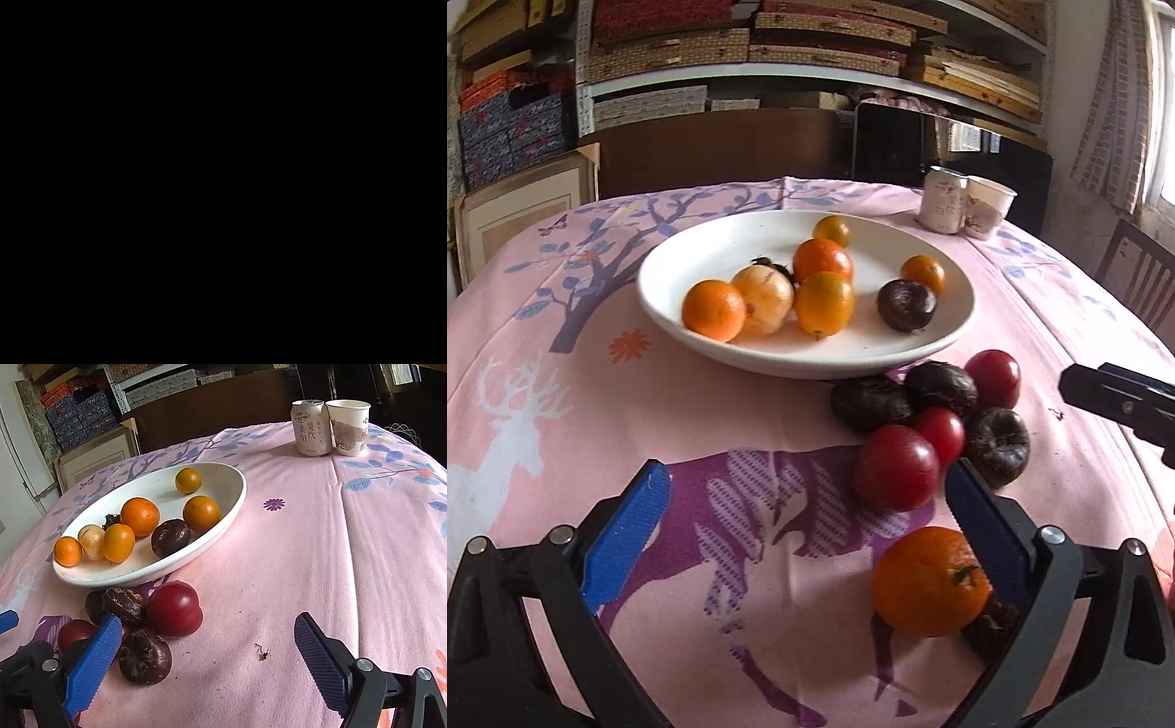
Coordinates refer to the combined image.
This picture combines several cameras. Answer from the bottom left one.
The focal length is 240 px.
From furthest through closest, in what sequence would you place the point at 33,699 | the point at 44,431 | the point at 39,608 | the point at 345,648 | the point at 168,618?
the point at 44,431 → the point at 39,608 → the point at 168,618 → the point at 345,648 → the point at 33,699

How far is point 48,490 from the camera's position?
1.210 meters

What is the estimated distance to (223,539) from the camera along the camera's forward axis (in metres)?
0.245

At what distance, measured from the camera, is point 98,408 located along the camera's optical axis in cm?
110.9

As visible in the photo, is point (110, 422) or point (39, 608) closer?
point (39, 608)

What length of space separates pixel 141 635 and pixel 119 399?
1.329 meters

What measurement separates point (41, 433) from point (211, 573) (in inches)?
65.44

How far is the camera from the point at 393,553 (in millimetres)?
166

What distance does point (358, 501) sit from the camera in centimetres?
23.1

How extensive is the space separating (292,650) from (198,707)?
0.230 ft

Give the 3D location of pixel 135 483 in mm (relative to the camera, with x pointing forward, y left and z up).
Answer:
(369, 146, 104)

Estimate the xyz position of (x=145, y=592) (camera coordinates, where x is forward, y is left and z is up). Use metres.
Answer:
(0.211, 0.072, -0.043)

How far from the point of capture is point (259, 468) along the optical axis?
0.355 metres

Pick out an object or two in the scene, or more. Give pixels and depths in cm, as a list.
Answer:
- pink printed tablecloth (381, 559): 16.8 cm

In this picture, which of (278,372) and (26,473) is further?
(26,473)

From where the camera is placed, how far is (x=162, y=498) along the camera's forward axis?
0.345 m

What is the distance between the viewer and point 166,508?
319mm

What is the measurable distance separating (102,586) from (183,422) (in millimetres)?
1108
